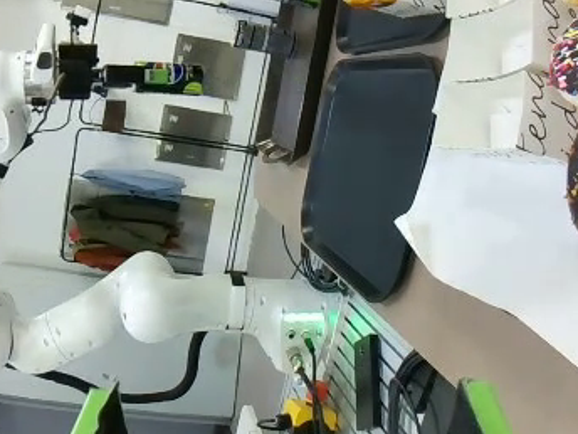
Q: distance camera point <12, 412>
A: The camera is separated from point <12, 412> by 3897 millimeters.
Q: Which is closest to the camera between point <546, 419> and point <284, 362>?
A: In this photo, of point <546, 419> and point <284, 362>, the one closer to the camera is point <546, 419>.
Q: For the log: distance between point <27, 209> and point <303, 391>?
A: The vector from point <27, 209> to point <303, 391> has a length of 3324 millimeters.
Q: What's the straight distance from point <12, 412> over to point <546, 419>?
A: The straight-line distance between point <12, 412> and point <546, 419> is 4318 millimeters.
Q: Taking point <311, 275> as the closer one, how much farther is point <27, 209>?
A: The distance from the camera to point <27, 209> exceeds that to point <311, 275> by 2731 millimeters.
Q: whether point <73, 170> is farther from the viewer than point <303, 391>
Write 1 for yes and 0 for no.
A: 1
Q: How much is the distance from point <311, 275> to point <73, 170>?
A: The distance of point <311, 275> from point <73, 170> is about 3080 millimeters.
